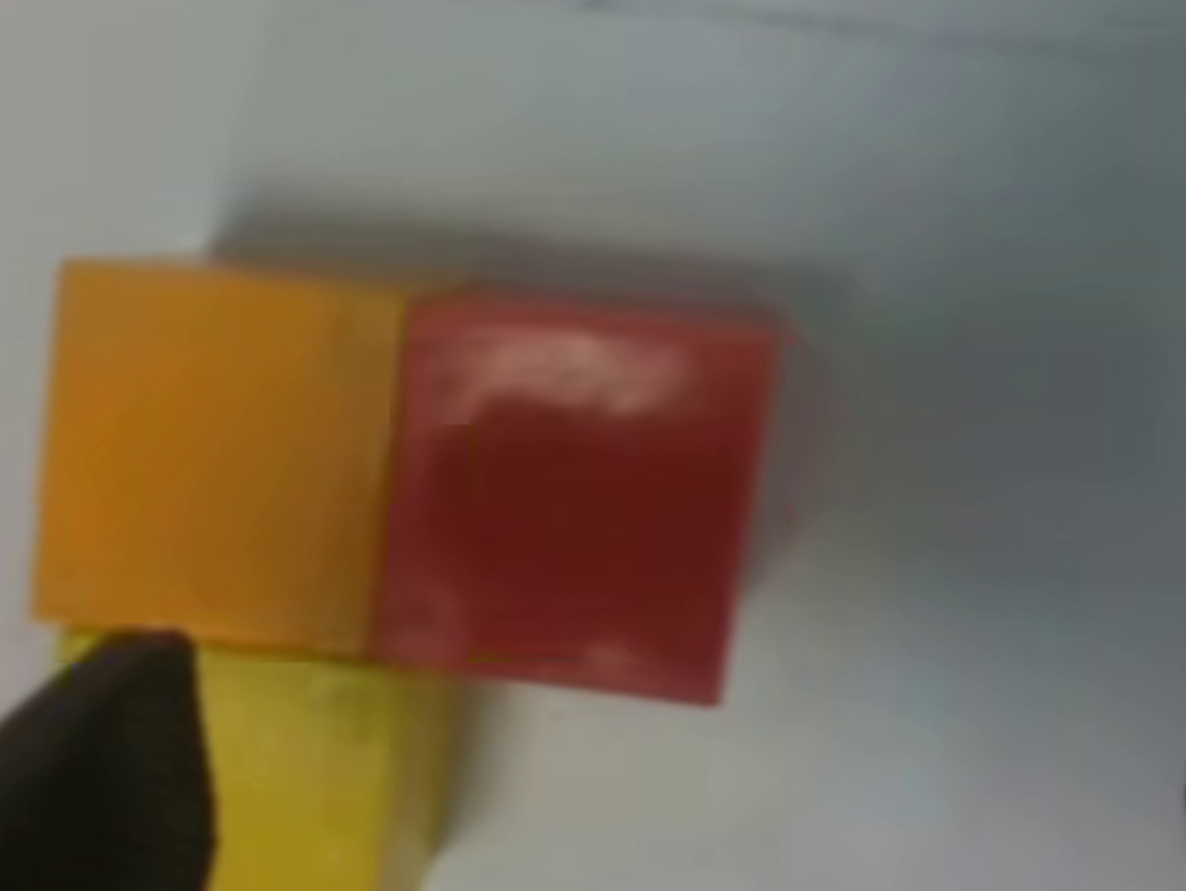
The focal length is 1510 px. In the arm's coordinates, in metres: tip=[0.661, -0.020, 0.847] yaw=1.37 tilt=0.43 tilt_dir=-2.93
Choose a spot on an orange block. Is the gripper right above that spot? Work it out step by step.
Orange block: pixel (222, 398)
Spot straight below the gripper: (708, 592)
Gap right in the picture: about -0.052 m
Gap up in the picture: about 0.019 m
Picture right, in the arm's axes = (cos(yaw), sin(yaw)) = (cos(1.37), sin(1.37)) = (0.199, 0.980)
Picture up, in the arm's axes = (-sin(yaw), cos(yaw)) = (-0.980, 0.199)
Move = gap right * picture right + gap up * picture up = -0.052 * (0.199, 0.980) + 0.019 * (-0.980, 0.199) = (-0.029, -0.047) m
New position = tip + move = (0.661, -0.020) + (-0.029, -0.047) = (0.632, -0.067) m
Length of the move = sqrt((-0.029)^2 + (-0.047)^2) = 0.055 m
Lined up (within 0.02 m)? 0.055 >= 0.02, so no
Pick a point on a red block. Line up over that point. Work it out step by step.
Red block: pixel (581, 440)
Spot straight below the gripper: (708, 592)
Gap right in the picture: about -0.013 m
Gap up in the picture: about 0.016 m
Picture right, in the arm's axes = (cos(yaw), sin(yaw)) = (cos(1.37), sin(1.37)) = (0.199, 0.980)
Picture up, in the arm's axes = (-sin(yaw), cos(yaw)) = (-0.980, 0.199)
Move = gap right * picture right + gap up * picture up = -0.013 * (0.199, 0.980) + 0.016 * (-0.980, 0.199) = (-0.018, -0.010) m
New position = tip + move = (0.661, -0.020) + (-0.018, -0.010) = (0.643, -0.030) m
Length of the move = sqrt((-0.018)^2 + (-0.010)^2) = 0.021 m
Lined up to begin with (within 0.02 m)? 0.021 >= 0.02, so no
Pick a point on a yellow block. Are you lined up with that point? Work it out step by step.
Yellow block: pixel (326, 750)
Spot straight below the gripper: (708, 592)
Gap right in the picture: about -0.041 m
Gap up in the picture: about -0.018 m
Picture right, in the arm's axes = (cos(yaw), sin(yaw)) = (cos(1.37), sin(1.37)) = (0.199, 0.980)
Picture up, in the arm's axes = (-sin(yaw), cos(yaw)) = (-0.980, 0.199)
Move = gap right * picture right + gap up * picture up = -0.041 * (0.199, 0.980) + (-0.018) * (-0.980, 0.199) = (0.009, -0.044) m
New position = tip + move = (0.661, -0.020) + (0.009, -0.044) = (0.670, -0.064) m
Length of the move = sqrt(0.009^2 + (-0.044)^2) = 0.045 m
Lined up (within 0.02 m)? 0.045 >= 0.02, so no
